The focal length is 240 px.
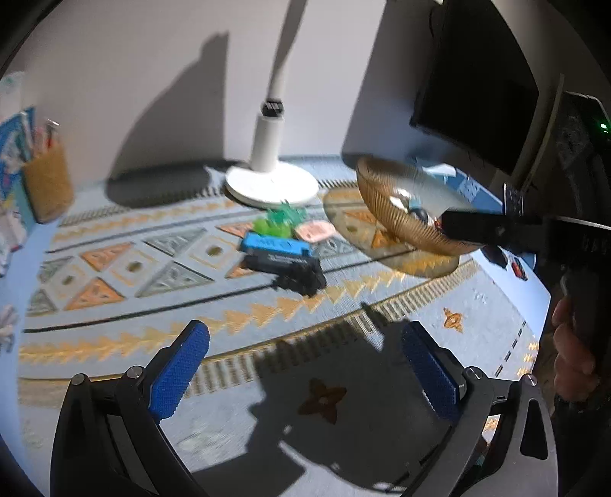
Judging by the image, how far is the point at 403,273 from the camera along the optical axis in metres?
0.29

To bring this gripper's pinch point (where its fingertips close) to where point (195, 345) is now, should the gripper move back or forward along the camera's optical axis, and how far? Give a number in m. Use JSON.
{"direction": "back", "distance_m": 0.039}

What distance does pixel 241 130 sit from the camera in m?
0.39

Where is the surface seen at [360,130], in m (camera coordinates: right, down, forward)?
(0.135, -0.293, 0.486)

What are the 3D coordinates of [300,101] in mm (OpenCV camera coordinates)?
(-5, -298, 386)

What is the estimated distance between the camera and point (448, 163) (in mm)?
705

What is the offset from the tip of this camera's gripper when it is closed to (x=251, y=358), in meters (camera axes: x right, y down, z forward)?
(-0.042, 0.050, 0.047)

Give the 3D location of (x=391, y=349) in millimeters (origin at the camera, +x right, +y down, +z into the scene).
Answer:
(88, 92, 207)

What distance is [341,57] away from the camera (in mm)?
339

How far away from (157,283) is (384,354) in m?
0.24

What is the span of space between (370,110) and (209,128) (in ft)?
1.16

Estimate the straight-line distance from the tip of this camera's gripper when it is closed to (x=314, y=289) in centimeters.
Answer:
11.6

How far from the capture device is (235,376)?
16.2 cm

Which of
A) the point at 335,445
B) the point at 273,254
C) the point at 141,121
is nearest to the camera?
the point at 335,445

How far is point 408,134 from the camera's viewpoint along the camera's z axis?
1.780ft

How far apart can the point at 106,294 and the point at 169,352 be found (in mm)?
182

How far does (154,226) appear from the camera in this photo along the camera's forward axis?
265mm

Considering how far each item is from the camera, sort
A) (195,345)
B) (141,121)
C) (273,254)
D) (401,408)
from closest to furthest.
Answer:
(195,345)
(401,408)
(273,254)
(141,121)

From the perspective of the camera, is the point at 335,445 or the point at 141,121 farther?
the point at 141,121

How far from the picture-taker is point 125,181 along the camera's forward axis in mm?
323

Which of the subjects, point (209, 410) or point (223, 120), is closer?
point (209, 410)

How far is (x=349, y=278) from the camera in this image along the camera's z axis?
0.877 ft

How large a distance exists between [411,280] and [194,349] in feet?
0.90

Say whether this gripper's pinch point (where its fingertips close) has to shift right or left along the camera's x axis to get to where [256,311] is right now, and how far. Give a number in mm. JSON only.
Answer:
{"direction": "left", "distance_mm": 42}

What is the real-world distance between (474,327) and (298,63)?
1.687 feet

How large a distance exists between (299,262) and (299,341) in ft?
0.29

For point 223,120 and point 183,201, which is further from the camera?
point 223,120
